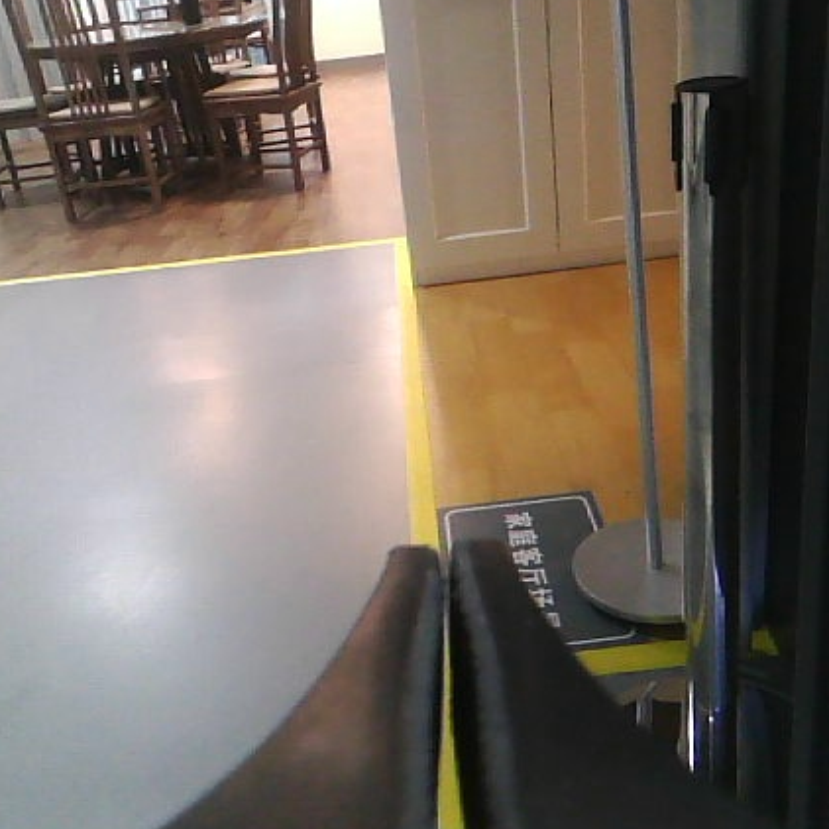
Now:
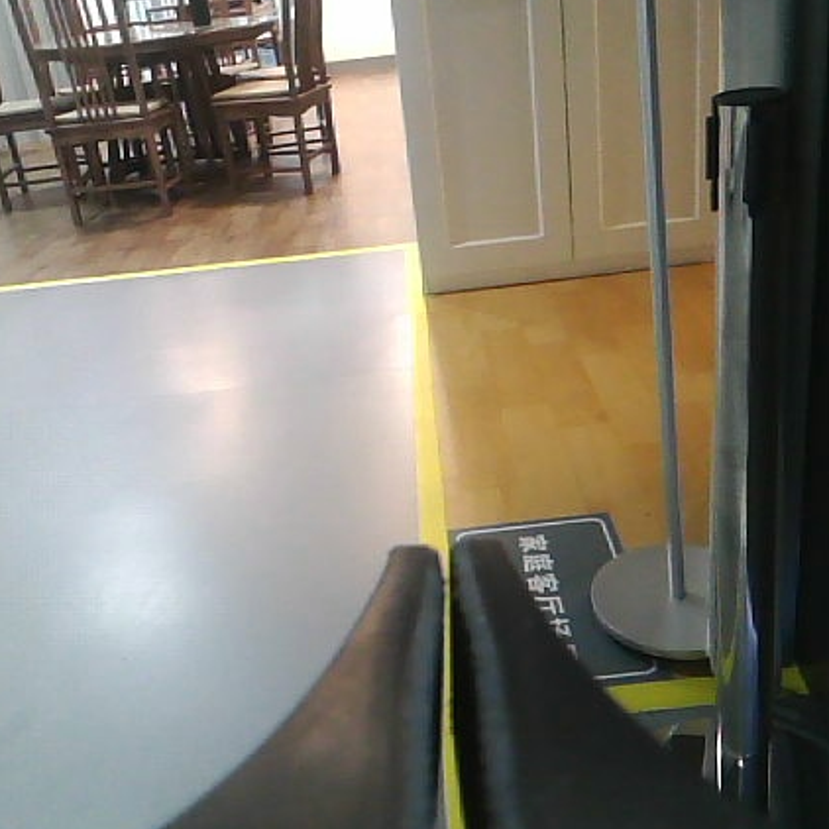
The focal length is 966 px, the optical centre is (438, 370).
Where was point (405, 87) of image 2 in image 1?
[394, 85]
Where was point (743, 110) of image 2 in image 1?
[704, 97]
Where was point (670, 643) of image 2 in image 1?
[648, 609]
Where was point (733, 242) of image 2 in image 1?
[696, 220]
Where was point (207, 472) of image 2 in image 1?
[201, 458]
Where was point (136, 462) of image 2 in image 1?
[132, 449]
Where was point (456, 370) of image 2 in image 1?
[444, 359]
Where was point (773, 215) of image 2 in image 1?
[732, 194]
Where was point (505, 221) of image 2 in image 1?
[492, 214]
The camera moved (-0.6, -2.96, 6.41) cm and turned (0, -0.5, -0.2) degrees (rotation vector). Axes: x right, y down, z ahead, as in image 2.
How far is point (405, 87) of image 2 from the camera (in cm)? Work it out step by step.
Same point in image 1: (394, 85)
Lens distortion: small
Corrected for the turn = (394, 85) rotated by (0, 0.5, 0.2) degrees = (403, 85)
Disparity in x = 403 - 405 = -2 px, too small to triangulate
Depth by eye ≈ 273.8 cm
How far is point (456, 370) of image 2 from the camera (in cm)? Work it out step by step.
Same point in image 1: (444, 359)
Lens distortion: small
Corrected for the turn = (444, 359) rotated by (0, 0.5, 0.2) degrees = (452, 359)
Disparity in y = 359 - 370 = -11 px
Pixels from centre = 359 - 370 = -11 px
Depth = (focal length · move down - pixels from centre · move ahead) / disparity = (966 · (-2.96) - (-11) · 6.41) / (-11) = (-2859.36 - (-70.51)) / (-11) = -2788.85 / (-11) = 253.5 cm
